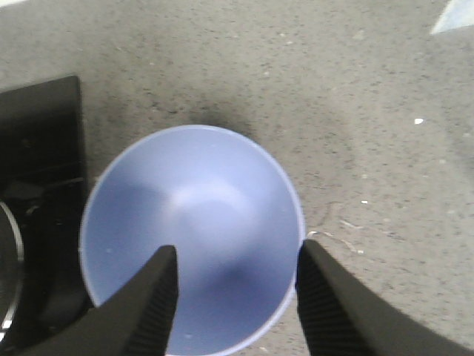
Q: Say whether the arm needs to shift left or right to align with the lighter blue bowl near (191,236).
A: left
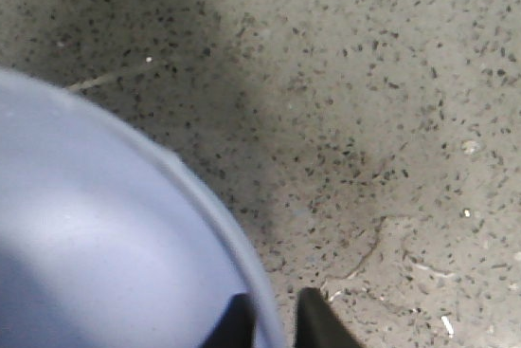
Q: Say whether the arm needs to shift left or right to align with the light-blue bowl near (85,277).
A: left
